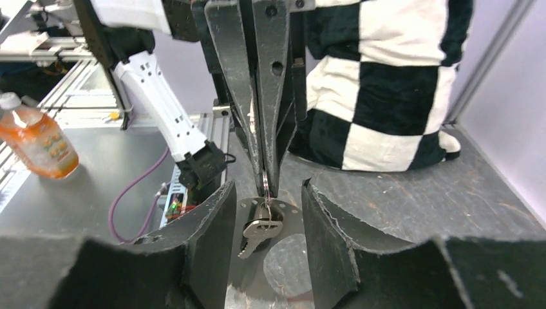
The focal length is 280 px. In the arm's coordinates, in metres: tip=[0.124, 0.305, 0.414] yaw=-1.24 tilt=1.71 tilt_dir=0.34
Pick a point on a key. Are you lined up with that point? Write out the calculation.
Key: pixel (262, 230)
Spot straight below the gripper: (266, 224)
Error right in the picture ≈ -0.003 m
Error up in the picture ≈ 0.000 m
Picture right, in the arm's axes = (cos(yaw), sin(yaw)) = (cos(-1.24), sin(-1.24)) = (0.325, -0.946)
Picture up, in the arm's axes = (-sin(yaw), cos(yaw)) = (0.946, 0.325)
Move = error right × picture right + error up × picture up = -0.003 × (0.325, -0.946) + 0.000 × (0.946, 0.325) = (-0.001, 0.003) m
Goal = tip + move = (0.124, 0.305) + (-0.001, 0.003) = (0.123, 0.308) m
Length of the move = √((-0.001)² + 0.003²) = 0.003 m
Lined up (within 0.02 m)? 0.003 < 0.02, so yes
